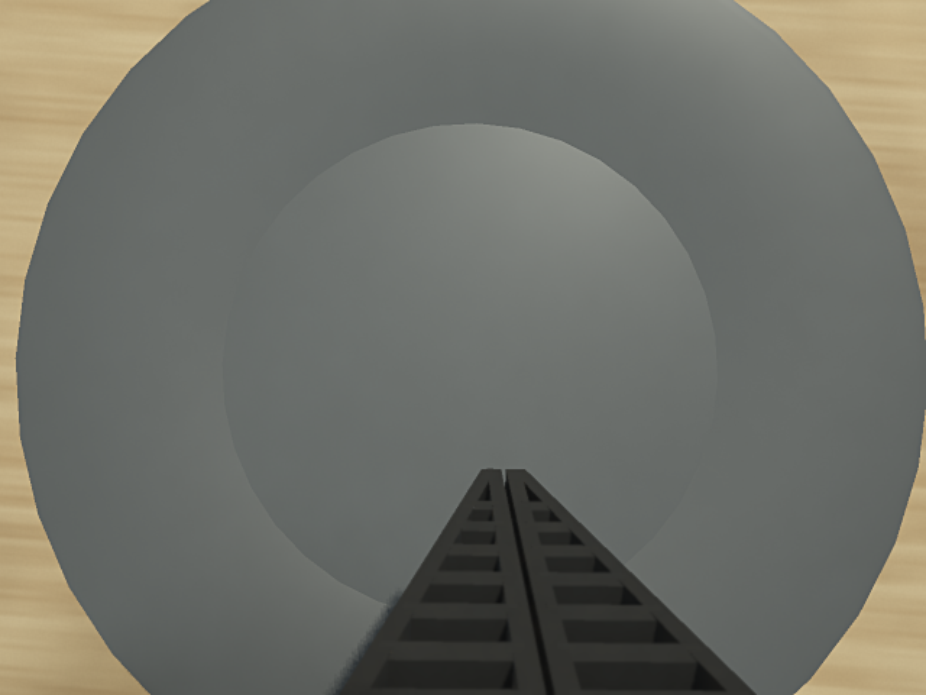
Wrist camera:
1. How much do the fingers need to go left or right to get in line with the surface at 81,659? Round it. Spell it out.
Left: twelve centimetres
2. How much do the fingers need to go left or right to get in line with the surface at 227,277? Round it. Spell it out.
Left: eight centimetres
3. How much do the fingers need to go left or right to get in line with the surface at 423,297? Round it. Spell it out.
Left: two centimetres
